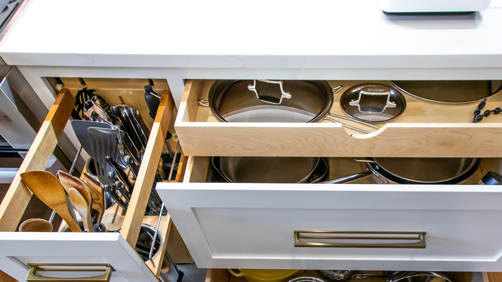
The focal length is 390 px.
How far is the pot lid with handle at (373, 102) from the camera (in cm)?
83.2
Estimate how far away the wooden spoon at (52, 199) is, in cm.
73.6
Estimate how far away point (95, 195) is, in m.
0.83
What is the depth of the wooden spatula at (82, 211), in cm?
77.1
